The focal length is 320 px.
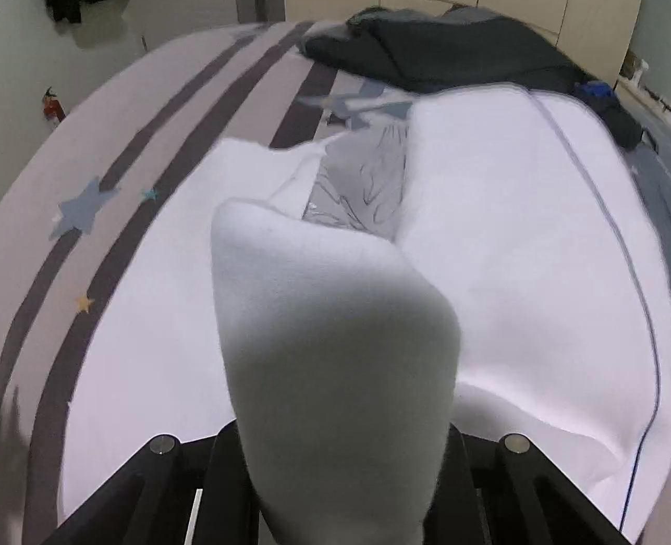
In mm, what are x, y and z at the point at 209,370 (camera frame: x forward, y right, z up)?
(165, -71, -56)

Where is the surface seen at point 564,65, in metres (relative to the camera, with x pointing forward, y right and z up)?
(0.320, 0.355, 0.320)

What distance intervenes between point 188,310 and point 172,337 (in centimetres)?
2.0

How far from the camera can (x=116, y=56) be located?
139.7 centimetres

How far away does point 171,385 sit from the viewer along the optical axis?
0.522 ft

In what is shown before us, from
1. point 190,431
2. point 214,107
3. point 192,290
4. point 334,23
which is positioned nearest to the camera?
point 190,431

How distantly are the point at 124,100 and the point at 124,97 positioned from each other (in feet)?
0.061

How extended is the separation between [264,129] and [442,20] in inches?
14.54

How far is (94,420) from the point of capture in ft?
0.462

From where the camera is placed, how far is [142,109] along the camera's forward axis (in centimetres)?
35.9

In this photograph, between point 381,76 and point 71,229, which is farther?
point 381,76

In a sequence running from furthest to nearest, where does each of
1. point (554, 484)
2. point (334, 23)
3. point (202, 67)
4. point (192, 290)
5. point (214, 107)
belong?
point (334, 23) → point (202, 67) → point (214, 107) → point (192, 290) → point (554, 484)

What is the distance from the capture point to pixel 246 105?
332 mm

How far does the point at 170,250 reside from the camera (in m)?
0.211

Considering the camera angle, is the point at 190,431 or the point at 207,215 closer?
the point at 190,431

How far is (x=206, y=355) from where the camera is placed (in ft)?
0.559

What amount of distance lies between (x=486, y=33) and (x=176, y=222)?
1.668 feet

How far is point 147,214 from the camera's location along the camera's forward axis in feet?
0.768

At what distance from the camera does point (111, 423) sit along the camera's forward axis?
0.142 metres

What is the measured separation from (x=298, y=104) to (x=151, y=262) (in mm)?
239

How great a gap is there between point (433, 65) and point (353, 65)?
11.5 centimetres

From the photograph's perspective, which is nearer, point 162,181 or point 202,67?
point 162,181

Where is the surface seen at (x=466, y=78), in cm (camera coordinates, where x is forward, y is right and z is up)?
(36.3, 18.4, 27.4)
